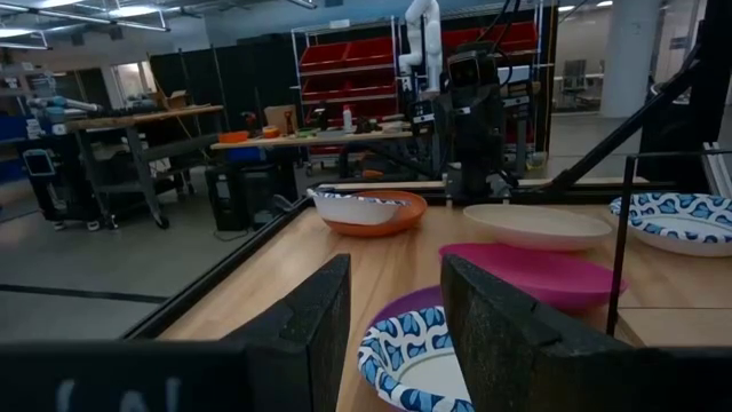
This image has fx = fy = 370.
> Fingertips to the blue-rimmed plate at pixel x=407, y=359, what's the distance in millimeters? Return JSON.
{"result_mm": 235}
